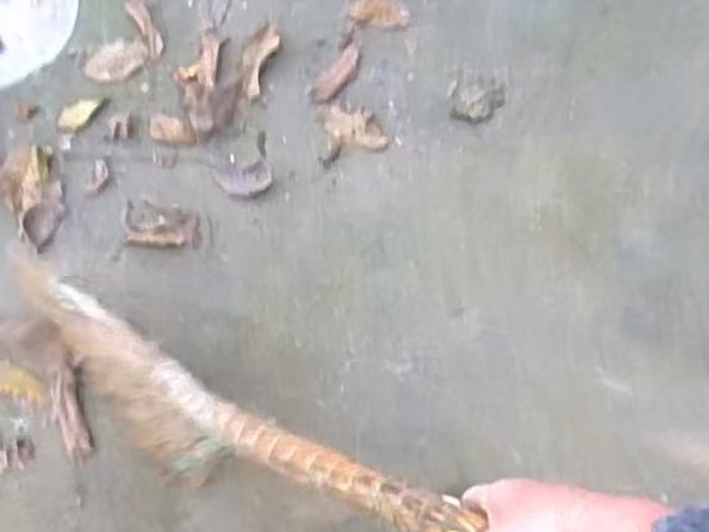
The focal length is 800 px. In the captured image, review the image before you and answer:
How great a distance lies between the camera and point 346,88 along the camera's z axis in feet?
4.728

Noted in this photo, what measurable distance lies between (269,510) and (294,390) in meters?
0.200

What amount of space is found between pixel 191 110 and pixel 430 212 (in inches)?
17.23

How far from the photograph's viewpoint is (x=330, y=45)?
145.0 centimetres

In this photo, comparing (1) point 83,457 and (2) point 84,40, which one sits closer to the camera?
(1) point 83,457

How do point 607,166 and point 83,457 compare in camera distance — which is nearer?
point 83,457

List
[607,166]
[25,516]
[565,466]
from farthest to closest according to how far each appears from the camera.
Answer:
[607,166] > [565,466] > [25,516]

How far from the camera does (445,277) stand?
54.71 inches

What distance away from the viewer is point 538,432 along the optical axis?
136.9 cm

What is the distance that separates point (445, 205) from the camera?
1.422m

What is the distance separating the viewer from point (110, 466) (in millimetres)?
1239

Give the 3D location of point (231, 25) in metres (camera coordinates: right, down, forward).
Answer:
(-0.218, -0.414, 1.432)

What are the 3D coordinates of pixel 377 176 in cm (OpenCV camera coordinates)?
(3.4, -15.0, 140.9)

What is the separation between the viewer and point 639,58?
157.8 centimetres

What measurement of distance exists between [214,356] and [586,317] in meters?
0.643

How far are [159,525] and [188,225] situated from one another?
1.624ft

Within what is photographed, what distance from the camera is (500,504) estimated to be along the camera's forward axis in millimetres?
544

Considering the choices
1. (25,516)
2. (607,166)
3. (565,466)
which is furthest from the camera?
(607,166)

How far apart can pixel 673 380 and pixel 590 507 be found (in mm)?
1040

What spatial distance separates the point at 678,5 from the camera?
1614mm

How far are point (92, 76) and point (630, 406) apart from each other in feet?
3.523

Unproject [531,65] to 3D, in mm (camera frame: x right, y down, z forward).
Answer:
(312, -357, 1545)
